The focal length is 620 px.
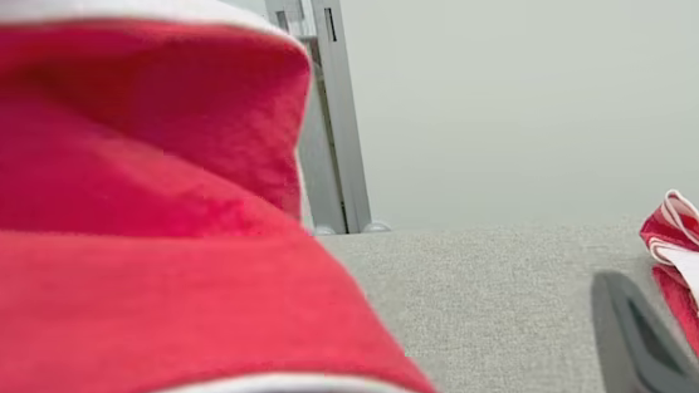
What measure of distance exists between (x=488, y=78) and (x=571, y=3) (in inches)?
4.70

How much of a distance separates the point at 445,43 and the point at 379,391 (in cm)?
65.3

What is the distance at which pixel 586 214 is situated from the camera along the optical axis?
753 millimetres

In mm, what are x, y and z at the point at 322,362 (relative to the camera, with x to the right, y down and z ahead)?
(-4, 23, 87)

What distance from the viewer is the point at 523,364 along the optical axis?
0.979 ft

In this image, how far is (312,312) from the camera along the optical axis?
9.5 cm

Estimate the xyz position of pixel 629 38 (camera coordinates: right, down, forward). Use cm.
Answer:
(30.8, -17.6, 66.3)

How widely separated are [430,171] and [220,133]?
64.2 centimetres

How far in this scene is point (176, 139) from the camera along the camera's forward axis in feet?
0.438

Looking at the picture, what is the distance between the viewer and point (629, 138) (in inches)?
27.77

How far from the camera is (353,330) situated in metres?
0.095

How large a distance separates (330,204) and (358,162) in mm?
73

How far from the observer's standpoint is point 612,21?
660 mm

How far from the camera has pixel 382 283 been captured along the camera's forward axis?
0.394 metres

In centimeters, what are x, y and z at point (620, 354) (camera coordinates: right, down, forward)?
(3.9, 2.3, 8.3)

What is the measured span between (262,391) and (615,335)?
2.00 inches

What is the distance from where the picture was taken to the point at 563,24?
670mm
